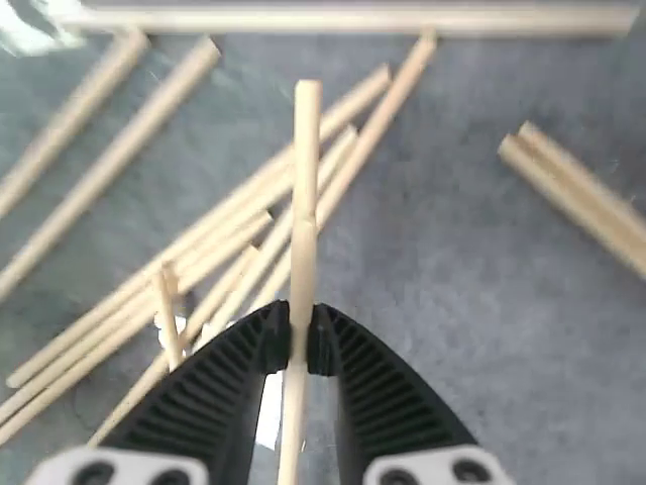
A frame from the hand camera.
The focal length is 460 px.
the surface at 318,429 depth (from camera): 18.2 centimetres
the surface at 205,360 depth from viewpoint: 10.2 centimetres
straight-line distance the surface at 123,20 to the surface at 318,429: 17.4 centimetres
the surface at 123,20 depth from viewpoint: 17.3 centimetres
